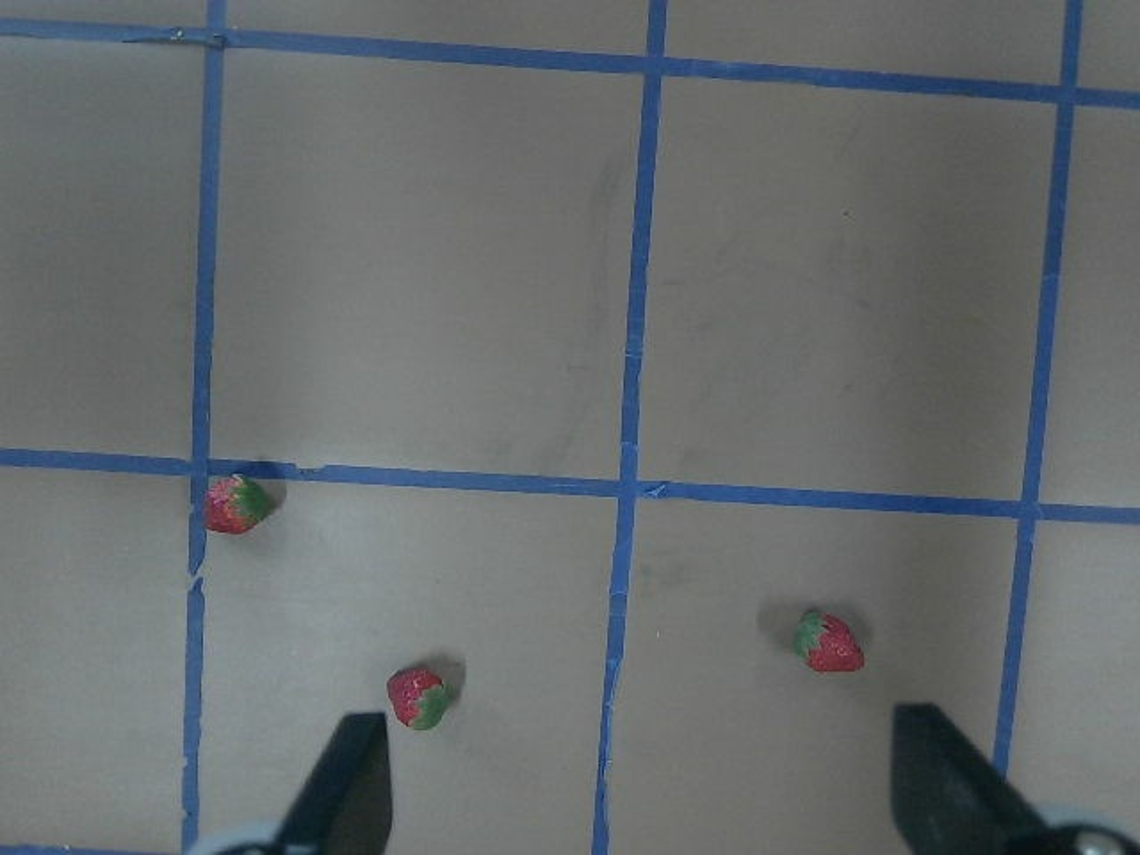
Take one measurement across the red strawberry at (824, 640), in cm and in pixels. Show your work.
Real span ≈ 3.2 cm
Edge pixels: (795, 640), (854, 640)
Span in pixels = 854 − 795 = 59 px
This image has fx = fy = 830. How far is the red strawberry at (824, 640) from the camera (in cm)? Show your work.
Depth = focal length × real span ÷ span in pixels = 830 × 3.2 ÷ 59 = 45.0 cm
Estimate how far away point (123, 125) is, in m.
0.453
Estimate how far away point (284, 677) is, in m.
0.479
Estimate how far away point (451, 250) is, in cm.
46.3
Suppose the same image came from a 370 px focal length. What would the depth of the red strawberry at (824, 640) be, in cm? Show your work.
Depth = focal length × real span ÷ span in pixels = 370 × 3.2 ÷ 59 = 20.1 cm
